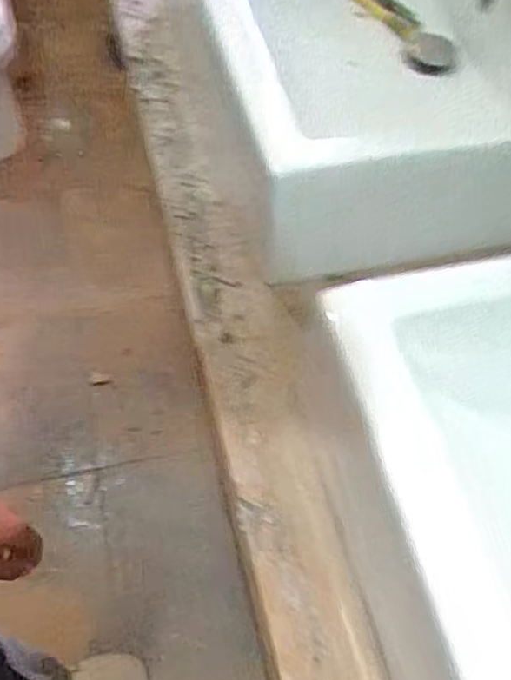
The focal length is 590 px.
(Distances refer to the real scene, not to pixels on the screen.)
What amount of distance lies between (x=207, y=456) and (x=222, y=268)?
2.718 ft

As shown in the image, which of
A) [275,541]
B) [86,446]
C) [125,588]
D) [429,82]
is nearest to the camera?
[275,541]

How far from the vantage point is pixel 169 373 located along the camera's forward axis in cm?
155.0

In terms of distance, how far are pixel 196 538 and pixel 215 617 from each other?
7.14 inches

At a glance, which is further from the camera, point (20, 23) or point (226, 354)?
point (20, 23)

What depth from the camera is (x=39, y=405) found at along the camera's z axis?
1.50 metres

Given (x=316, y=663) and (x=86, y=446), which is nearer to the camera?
(x=316, y=663)

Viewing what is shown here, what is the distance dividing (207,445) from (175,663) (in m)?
0.48

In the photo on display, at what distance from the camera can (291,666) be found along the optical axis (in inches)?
17.62

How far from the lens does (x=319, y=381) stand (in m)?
0.57

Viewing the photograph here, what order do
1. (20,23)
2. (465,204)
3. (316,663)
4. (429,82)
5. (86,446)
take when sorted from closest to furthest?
(316,663) → (465,204) → (429,82) → (86,446) → (20,23)

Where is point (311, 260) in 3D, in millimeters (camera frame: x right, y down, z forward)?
(71, -100, 760)

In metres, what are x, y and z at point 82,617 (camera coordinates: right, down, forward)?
(-0.345, 0.556, 1.150)

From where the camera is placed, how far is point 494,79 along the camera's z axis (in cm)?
80.2

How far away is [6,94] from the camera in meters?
1.99

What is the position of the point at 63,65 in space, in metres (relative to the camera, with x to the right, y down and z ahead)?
(-0.607, -0.861, 1.915)

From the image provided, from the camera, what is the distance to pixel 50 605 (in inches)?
45.16

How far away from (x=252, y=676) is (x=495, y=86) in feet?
3.60

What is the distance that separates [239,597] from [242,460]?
30.77 inches

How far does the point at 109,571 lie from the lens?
1251 millimetres

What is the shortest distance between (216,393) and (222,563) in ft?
2.62

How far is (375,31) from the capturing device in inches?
34.18

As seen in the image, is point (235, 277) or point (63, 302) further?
point (63, 302)
